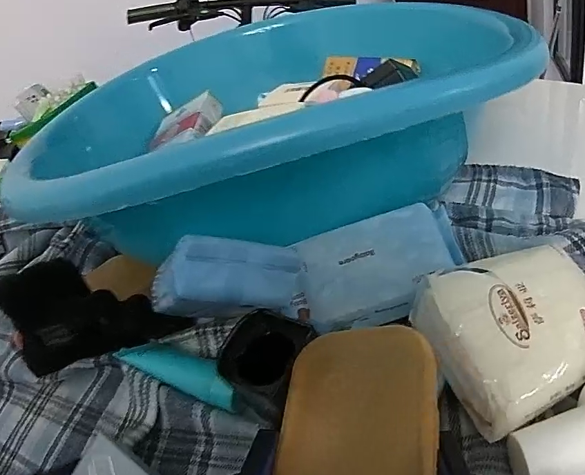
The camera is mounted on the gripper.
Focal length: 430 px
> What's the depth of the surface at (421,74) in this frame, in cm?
Approx. 32.4 centimetres.
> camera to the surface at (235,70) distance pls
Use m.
Approx. 0.395 metres.
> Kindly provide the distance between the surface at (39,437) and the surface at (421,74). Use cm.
Approx. 37.0 centimetres.
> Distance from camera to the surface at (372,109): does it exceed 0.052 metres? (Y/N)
Y.
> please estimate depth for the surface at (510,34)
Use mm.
Approx. 203 millimetres.
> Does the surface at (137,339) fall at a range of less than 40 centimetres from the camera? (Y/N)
Y.
